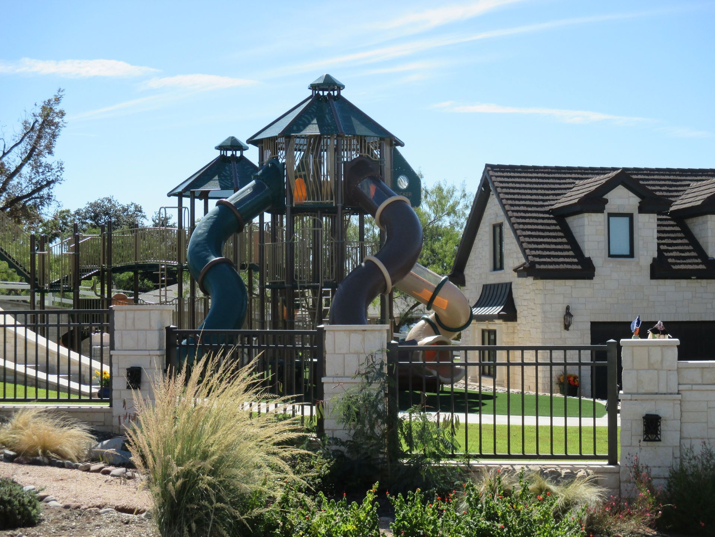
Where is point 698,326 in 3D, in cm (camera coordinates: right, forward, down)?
(971, 2127, 166)

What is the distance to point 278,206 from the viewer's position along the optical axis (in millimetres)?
18203

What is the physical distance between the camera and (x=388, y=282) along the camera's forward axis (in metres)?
15.5

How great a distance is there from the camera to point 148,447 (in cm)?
642

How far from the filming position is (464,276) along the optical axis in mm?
25750

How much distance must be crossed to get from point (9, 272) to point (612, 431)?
25869 mm

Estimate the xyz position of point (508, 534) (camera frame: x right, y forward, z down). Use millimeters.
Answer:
(1301, 6449, 2294)

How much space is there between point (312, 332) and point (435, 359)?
918cm

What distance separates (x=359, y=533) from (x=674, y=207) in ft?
64.2

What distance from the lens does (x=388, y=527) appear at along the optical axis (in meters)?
7.48

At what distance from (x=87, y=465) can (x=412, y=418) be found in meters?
3.91

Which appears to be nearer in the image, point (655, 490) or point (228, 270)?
point (655, 490)

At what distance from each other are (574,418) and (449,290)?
5.61 meters

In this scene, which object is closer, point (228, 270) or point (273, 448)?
point (273, 448)

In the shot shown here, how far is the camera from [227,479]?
630cm

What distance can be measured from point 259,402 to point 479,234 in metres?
17.7

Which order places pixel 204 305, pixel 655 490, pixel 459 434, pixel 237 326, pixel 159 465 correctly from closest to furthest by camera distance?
pixel 159 465, pixel 655 490, pixel 459 434, pixel 237 326, pixel 204 305

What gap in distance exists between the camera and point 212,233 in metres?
16.8

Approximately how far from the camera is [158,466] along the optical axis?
619 cm

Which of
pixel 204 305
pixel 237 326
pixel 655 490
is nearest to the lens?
pixel 655 490

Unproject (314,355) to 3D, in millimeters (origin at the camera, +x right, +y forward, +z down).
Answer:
(-997, 17312, 2007)

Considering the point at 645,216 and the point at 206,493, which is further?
the point at 645,216

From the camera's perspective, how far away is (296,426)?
705 centimetres
